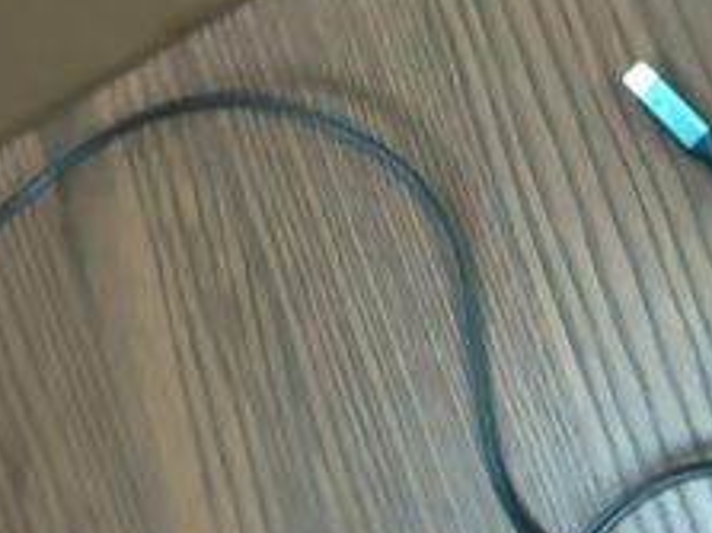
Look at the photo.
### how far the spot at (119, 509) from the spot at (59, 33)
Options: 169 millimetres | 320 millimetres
169 millimetres

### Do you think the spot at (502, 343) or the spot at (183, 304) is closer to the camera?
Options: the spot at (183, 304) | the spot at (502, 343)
the spot at (502, 343)

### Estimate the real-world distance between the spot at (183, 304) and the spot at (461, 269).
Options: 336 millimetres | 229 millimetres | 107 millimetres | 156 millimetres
107 millimetres

